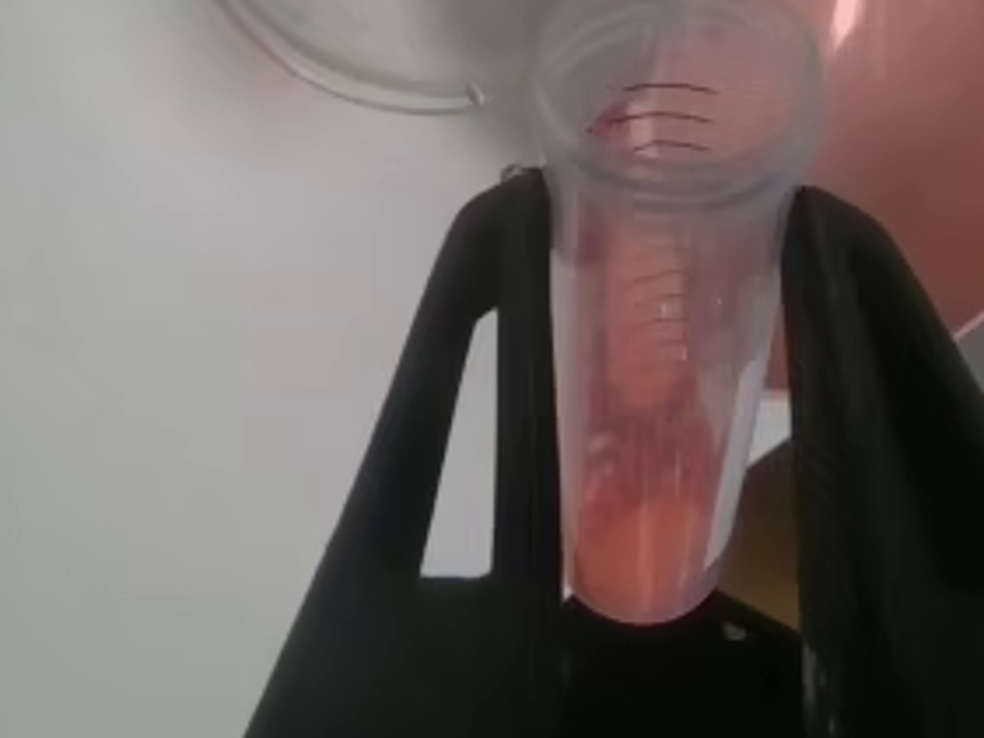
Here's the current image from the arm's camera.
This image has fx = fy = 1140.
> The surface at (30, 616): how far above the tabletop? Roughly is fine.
0 millimetres.
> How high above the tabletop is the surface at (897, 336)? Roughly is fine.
180 millimetres.
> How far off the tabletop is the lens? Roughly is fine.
237 millimetres.
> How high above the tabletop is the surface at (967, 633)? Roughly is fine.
207 millimetres.
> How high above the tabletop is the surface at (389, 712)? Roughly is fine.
194 millimetres.
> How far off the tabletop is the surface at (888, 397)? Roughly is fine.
185 millimetres.
